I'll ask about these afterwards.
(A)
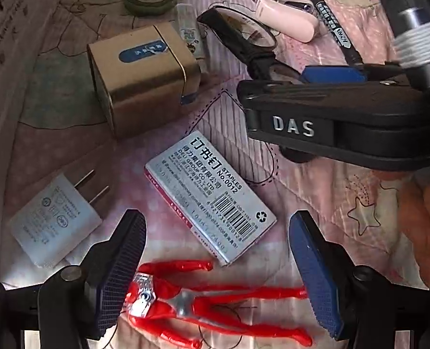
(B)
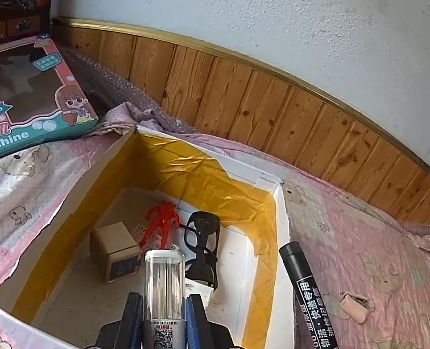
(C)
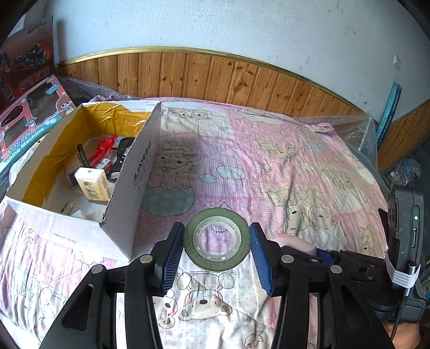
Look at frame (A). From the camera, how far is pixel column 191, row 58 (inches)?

approx. 5.8 inches

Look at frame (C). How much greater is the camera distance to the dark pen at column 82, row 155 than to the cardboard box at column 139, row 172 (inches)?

approx. 1.5 inches

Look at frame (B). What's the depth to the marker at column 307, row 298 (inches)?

approx. 5.4 inches

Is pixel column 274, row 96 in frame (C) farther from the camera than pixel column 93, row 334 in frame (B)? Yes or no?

yes

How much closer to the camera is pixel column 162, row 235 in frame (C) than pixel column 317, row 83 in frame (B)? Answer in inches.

13.7 inches

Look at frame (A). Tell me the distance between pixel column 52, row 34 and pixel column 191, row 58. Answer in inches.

approx. 5.2 inches

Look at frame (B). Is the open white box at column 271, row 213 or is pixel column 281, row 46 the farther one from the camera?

pixel column 281, row 46

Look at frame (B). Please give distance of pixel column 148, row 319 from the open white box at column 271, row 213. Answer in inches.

approx. 11.7 inches

